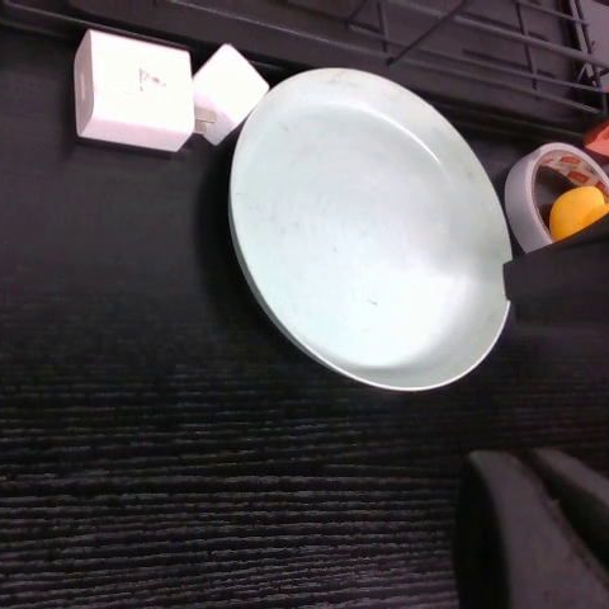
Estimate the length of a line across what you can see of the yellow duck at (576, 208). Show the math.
Physical size ≈ 4.0 cm
Edges: (550, 225), (601, 193)
Size in the image = sqrt((601 - 550)^2 + (225 - 193)^2) = 60 px
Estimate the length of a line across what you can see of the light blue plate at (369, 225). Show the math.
Physical size ≈ 18.7 cm
Edges: (253, 114), (489, 350)
Size in the image = sqrt((489 - 253)^2 + (350 - 114)^2) = 334 px
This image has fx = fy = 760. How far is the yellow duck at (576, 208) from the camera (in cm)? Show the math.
Depth = focal length * physical size / size in the image = 760 * 4.0 / 60 = 50.7 cm
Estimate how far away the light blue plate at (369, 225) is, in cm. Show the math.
Depth = focal length * physical size / size in the image = 760 * 18.7 / 334 = 42.6 cm
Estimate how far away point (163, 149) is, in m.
0.406
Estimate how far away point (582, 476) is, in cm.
10.1
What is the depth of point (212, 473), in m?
0.365
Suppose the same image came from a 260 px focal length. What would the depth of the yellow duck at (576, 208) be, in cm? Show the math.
Depth = focal length * physical size / size in the image = 260 * 4.0 / 60 = 17.3 cm
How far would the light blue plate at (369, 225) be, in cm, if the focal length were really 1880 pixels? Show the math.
Depth = focal length * physical size / size in the image = 1880 * 18.7 / 334 = 105.3 cm
